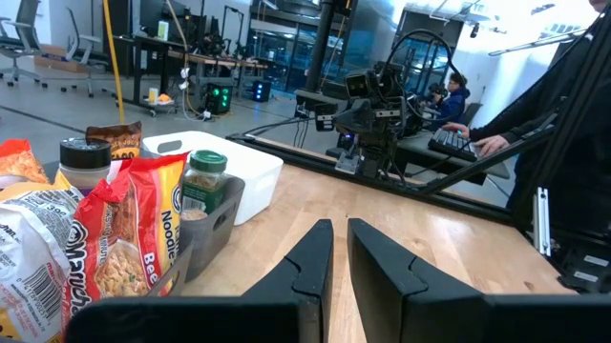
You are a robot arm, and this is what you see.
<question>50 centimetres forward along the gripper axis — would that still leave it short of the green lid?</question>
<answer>no</answer>
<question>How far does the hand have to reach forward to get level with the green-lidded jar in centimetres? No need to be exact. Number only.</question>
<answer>25</answer>
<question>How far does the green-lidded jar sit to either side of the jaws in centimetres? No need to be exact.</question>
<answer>13 to the left</answer>
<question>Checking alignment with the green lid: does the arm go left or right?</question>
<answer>left</answer>
